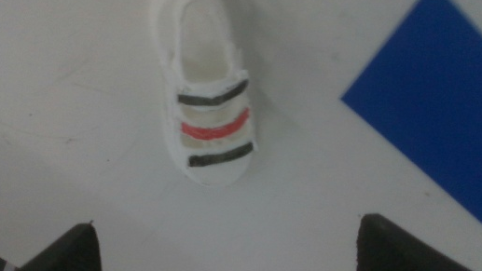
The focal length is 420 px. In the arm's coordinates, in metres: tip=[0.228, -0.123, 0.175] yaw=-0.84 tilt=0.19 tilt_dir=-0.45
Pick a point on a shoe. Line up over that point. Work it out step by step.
Shoe: pixel (208, 114)
Where the gripper would land: (184, 123)
Gap right in the picture ≈ 0.015 m
Gap up in the picture ≈ 0.006 m
Picture right, in the arm's axes = (cos(yaw), sin(yaw)) = (cos(-0.84), sin(-0.84)) = (0.667, -0.745)
Picture up, in the arm's axes = (-sin(yaw), cos(yaw)) = (0.745, 0.667)
Move = gap right × picture right + gap up × picture up = 0.015 × (0.667, -0.745) + 0.006 × (0.745, 0.667) = (0.014, -0.007) m
New position = tip + move = (0.228, -0.123) + (0.014, -0.007) = (0.242, -0.130) m
Length of the move = √(0.014² + (-0.007)²) = 0.016 m
Lined up before moving (within 0.02 m)? 0.016 < 0.02, so yes
